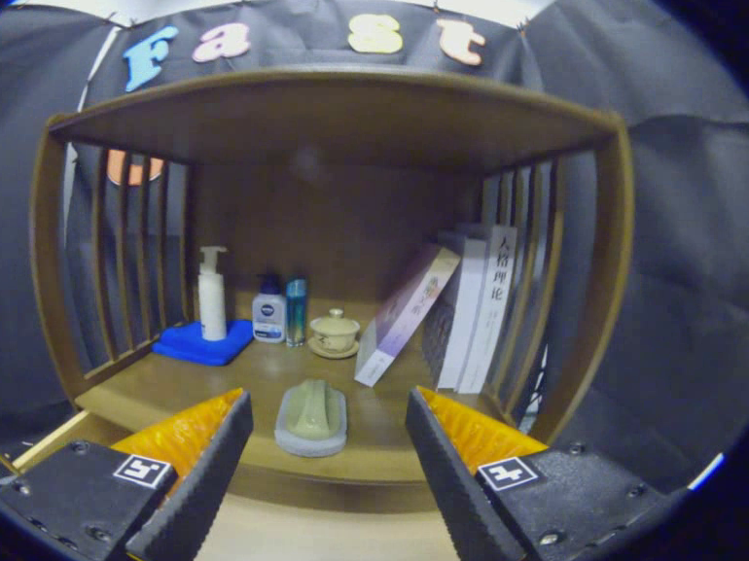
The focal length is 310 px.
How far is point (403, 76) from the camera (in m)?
0.178
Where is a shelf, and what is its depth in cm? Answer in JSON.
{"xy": [329, 116], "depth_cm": 27.4}
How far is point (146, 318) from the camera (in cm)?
43.9
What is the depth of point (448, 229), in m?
0.507
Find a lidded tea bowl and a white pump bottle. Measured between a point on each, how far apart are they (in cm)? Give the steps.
Lidded tea bowl: pixel (335, 333), depth ≈ 48.1 cm
White pump bottle: pixel (212, 294), depth ≈ 49.7 cm
Gap across the image ≈ 21.7 cm
Depth gap = 49.7 - 48.1 = 1.6 cm
Distance = sqrt(gap across the image^2 + depth gap^2) = sqrt(21.7^2 + 1.6^2) = 21.8 cm
